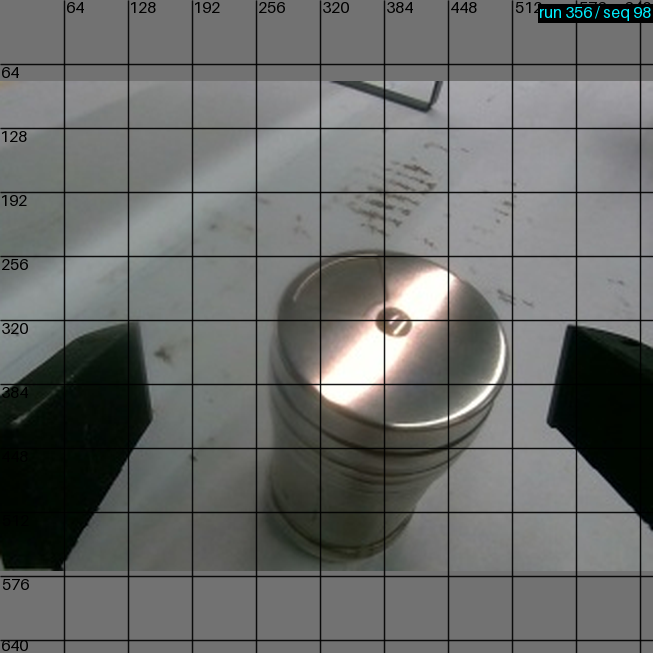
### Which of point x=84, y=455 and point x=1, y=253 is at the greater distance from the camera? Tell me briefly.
Point x=1, y=253 sits farther back.

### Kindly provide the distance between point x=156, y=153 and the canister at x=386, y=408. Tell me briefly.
It comes to 233 millimetres.

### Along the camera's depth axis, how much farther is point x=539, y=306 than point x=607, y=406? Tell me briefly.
Close to 115 millimetres.

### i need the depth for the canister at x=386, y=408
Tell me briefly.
Close to 64 millimetres.

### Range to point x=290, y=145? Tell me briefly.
I'd say 261 millimetres.

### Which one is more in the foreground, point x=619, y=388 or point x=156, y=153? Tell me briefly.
Point x=619, y=388 is nearer.

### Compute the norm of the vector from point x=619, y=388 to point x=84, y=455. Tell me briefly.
Looks like 91 millimetres.

